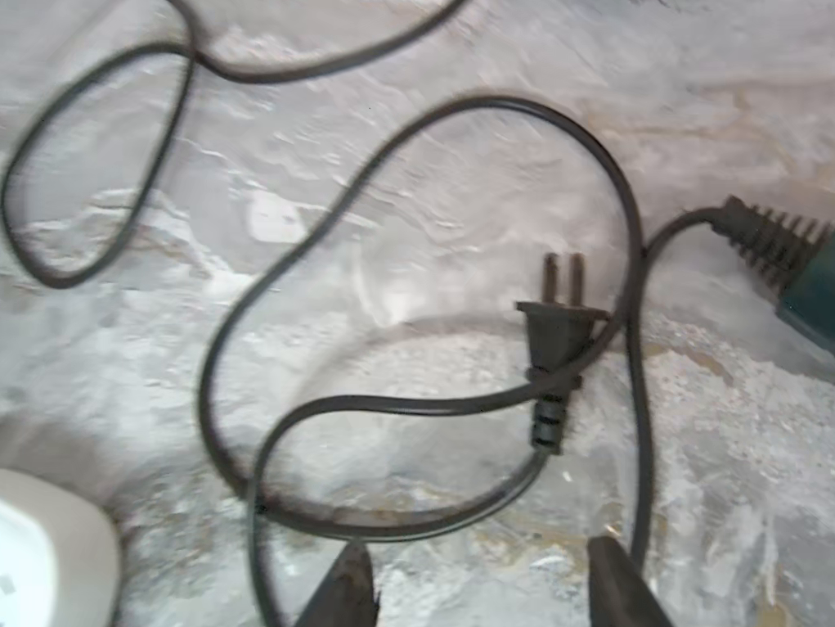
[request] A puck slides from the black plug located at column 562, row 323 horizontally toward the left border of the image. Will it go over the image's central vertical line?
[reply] yes
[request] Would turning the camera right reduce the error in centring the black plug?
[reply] yes
